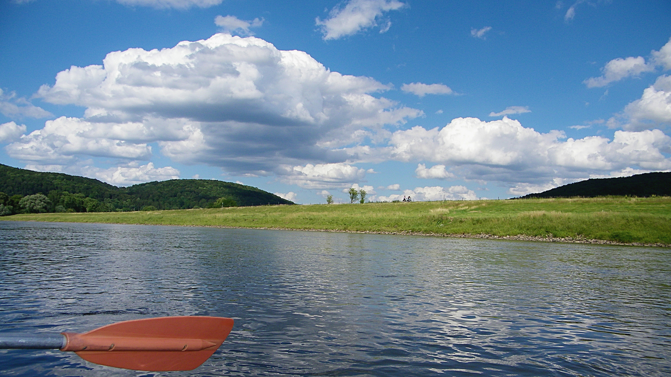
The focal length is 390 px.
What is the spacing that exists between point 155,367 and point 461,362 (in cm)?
673

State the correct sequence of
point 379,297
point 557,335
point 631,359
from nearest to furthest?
point 631,359 < point 557,335 < point 379,297

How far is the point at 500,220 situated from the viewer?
213 feet

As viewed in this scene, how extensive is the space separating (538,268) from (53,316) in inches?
1044

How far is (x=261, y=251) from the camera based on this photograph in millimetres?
35281

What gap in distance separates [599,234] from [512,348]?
51402 millimetres

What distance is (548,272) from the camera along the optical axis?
24.7 meters

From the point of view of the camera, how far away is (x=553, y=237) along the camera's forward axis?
5500 centimetres

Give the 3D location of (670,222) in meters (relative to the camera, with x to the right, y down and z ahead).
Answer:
(43.05, 4.42, 50.62)

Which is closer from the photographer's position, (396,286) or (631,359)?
(631,359)

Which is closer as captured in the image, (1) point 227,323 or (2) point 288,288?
(1) point 227,323

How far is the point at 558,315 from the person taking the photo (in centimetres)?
1413

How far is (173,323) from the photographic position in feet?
24.5

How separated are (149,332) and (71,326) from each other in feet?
20.5

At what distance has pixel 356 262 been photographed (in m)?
28.4

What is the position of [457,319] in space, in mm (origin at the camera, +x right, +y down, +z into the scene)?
(4152, 4436, 13352)

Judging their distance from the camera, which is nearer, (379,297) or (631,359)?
(631,359)

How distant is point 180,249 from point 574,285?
103 ft

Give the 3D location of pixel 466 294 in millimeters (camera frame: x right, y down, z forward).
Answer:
(5809, 4711, 17438)

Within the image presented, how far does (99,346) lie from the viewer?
6.55 m

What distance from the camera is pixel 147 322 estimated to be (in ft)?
23.6

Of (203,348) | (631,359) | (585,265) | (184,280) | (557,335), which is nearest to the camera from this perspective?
(203,348)

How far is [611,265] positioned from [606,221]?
1258 inches
